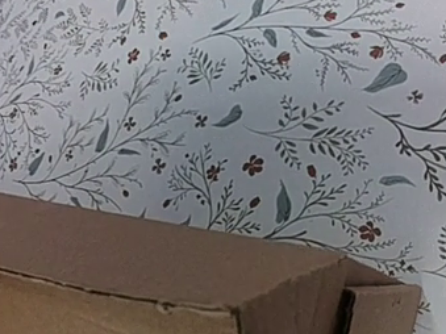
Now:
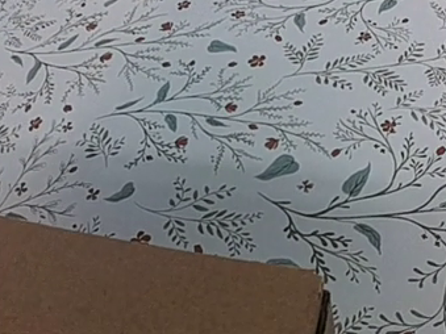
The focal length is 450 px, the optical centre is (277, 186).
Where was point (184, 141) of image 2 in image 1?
[287, 56]
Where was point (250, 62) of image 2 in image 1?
out of view
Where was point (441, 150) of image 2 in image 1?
out of view
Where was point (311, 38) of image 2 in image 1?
out of view
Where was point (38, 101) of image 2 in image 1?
[132, 32]
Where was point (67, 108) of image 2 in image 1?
[163, 35]
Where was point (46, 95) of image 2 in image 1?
[139, 24]
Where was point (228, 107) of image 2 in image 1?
[327, 15]
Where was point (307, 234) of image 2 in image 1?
[419, 149]
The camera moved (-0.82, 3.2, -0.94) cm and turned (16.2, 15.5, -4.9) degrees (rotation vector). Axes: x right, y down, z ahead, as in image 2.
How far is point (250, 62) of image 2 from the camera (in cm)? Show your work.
Same point in image 1: out of view, so can't triangulate
Depth ≈ 41.4 cm
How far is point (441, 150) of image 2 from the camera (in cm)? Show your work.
Same point in image 1: out of view, so can't triangulate
Depth ≈ 34.0 cm
